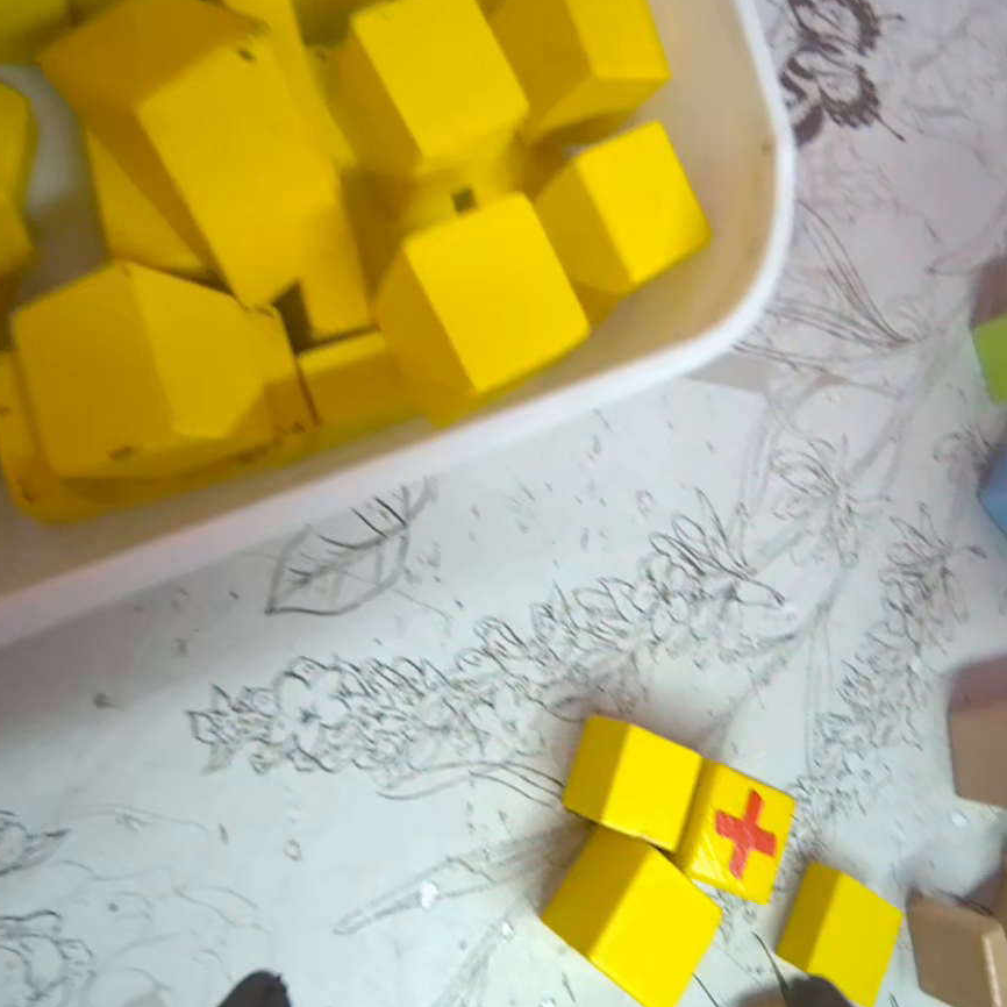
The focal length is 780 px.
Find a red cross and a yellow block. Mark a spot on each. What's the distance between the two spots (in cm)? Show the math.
Red cross: at (738, 830), depth: about 21.0 cm
Yellow block: at (630, 913), depth: about 19.5 cm
Difference across the image: about 3.4 cm
Depth difference = 21.0 - 19.5 = 1.5 cm
Straight-line distance = sqrt(difference across the image^2 + depth difference^2) = sqrt(3.4^2 + 1.5^2) = 3.7 cm
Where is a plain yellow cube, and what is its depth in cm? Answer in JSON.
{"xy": [576, 30], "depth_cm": 18.2}
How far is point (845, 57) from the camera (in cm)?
28.7
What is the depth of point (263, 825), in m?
0.190
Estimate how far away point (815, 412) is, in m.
0.270
